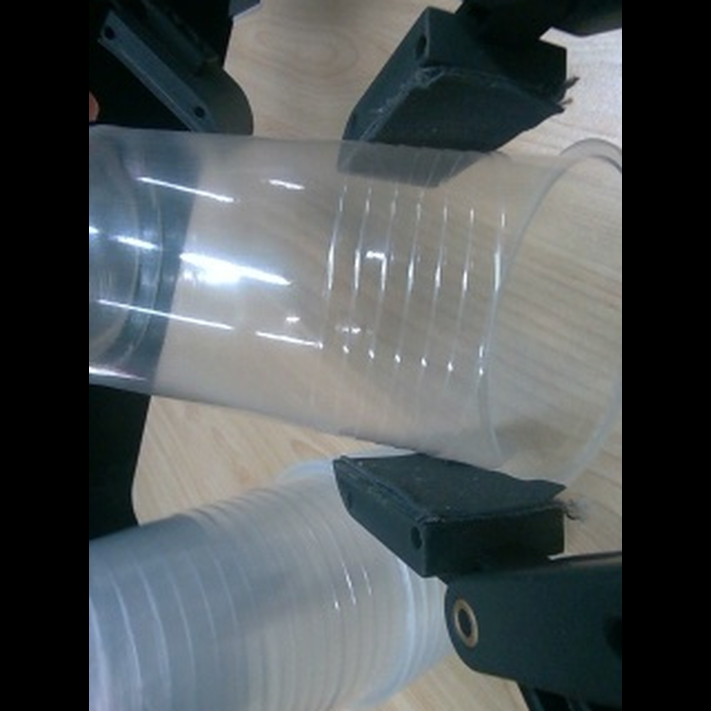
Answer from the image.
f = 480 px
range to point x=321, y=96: 29.5 centimeters.
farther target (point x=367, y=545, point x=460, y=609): Point x=367, y=545.
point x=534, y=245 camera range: 19.2 centimeters.
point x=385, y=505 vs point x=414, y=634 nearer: Point x=385, y=505.
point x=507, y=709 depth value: 20.1 centimeters.
